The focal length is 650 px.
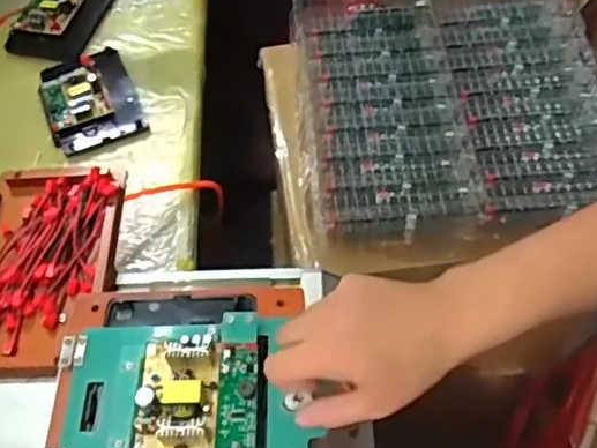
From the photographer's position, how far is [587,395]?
106.0 centimetres

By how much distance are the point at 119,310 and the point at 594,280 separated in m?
0.367

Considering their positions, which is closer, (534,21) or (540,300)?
(540,300)

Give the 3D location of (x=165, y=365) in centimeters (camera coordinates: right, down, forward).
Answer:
(-10.5, 11.1, 51.2)

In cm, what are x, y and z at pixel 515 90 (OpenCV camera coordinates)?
(27.1, -16.7, 81.9)

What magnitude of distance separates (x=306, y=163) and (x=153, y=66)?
0.377 meters

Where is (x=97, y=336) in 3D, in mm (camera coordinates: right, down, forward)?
(-166, 93, 533)

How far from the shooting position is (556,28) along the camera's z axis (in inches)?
34.27

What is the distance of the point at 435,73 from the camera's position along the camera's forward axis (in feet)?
2.760

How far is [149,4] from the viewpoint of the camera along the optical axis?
1082 mm

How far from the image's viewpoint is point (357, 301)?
453mm

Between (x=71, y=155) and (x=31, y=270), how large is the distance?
0.319 metres

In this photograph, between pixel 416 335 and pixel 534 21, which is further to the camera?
pixel 534 21

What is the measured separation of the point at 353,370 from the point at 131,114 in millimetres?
611

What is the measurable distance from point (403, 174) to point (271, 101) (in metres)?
0.242

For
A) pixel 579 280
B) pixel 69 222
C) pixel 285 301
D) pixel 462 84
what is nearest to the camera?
pixel 579 280

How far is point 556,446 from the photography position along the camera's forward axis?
1.060m

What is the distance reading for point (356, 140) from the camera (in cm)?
78.1

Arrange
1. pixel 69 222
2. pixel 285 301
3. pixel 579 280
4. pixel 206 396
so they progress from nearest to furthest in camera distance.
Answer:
1. pixel 579 280
2. pixel 206 396
3. pixel 285 301
4. pixel 69 222

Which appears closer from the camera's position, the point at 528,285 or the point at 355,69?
the point at 528,285

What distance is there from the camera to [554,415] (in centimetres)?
111.7

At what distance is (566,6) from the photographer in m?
0.881

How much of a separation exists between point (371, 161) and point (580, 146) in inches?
9.43
